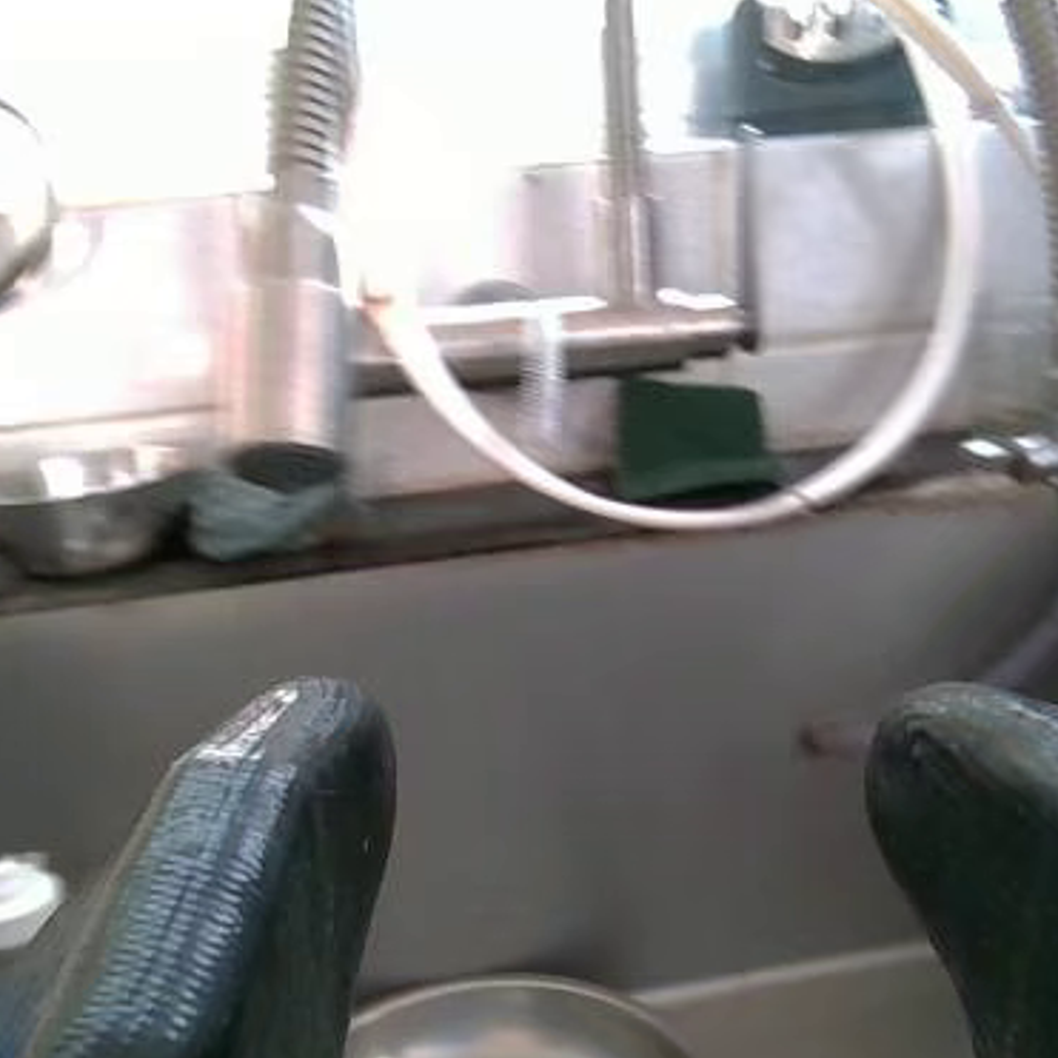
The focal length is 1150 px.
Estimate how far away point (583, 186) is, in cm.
43.5
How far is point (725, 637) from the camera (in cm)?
44.5
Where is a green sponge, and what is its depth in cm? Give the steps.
Pixel: (691, 440)
Endpoints: (621, 441), (766, 446)
Span in the image = √((766 - 621)² + (446 - 441)²) = 145 px
True span ≈ 5.9 cm
Distance = focal length × true span / span in the image = 1150 × 5.9 / 145 = 46.8 cm
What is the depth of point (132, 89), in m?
0.424
